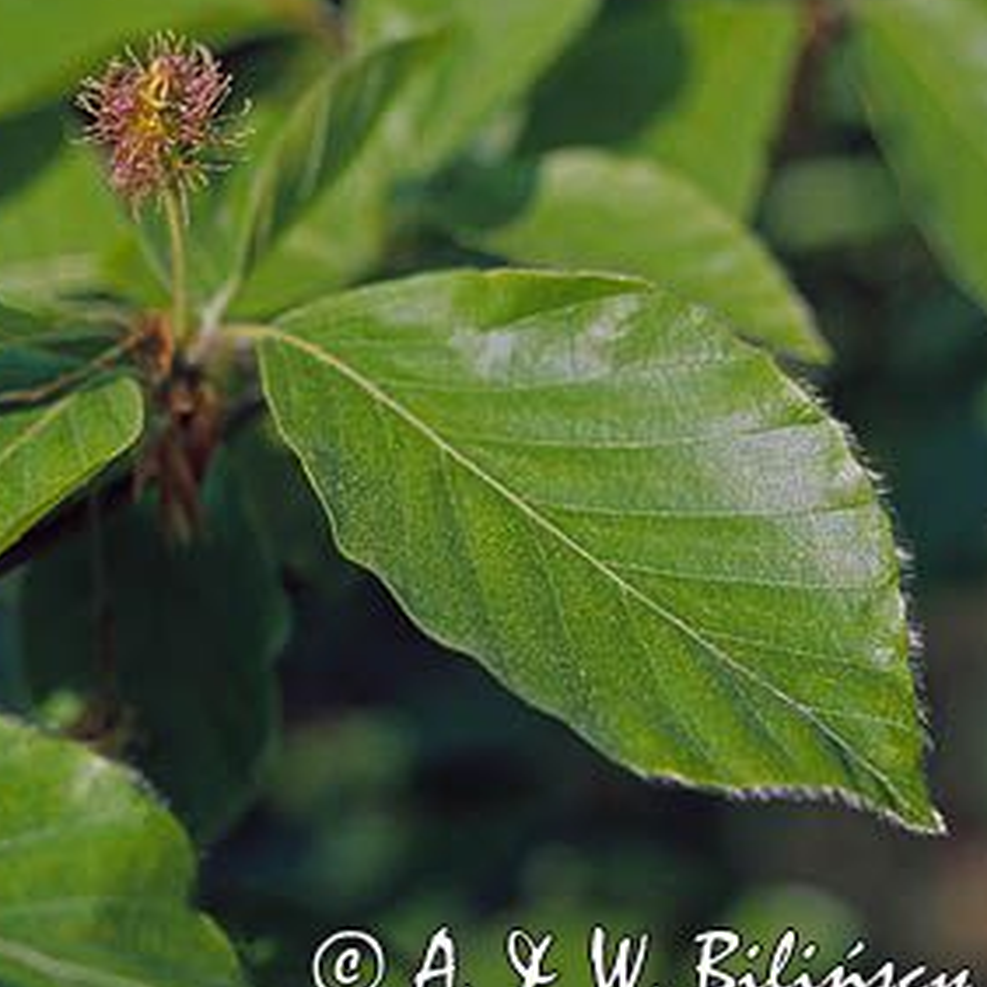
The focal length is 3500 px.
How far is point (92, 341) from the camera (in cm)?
33.8
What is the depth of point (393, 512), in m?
0.303
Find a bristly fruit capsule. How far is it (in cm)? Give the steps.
Location: (159, 120)
Edge pixels: (138, 208), (176, 36)
Span in the image = √((176 - 138)² + (208 - 36)²) = 176 px
Actual span ≈ 1.6 cm
Distance = focal length × actual span / span in the image = 3500 × 1.6 / 176 = 31.8 cm
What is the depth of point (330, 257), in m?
0.385
